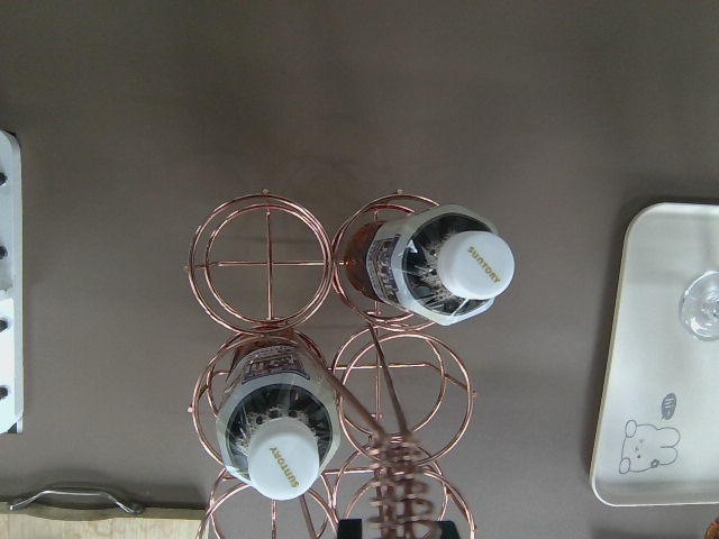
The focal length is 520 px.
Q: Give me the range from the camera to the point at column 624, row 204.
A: 48.5 centimeters
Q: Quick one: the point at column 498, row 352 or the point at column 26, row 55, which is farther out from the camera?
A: the point at column 498, row 352
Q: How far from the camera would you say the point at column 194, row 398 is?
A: 46.8 centimeters
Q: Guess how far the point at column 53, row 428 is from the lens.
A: 46.6 centimeters
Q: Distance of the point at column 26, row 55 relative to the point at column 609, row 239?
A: 52.2 centimeters
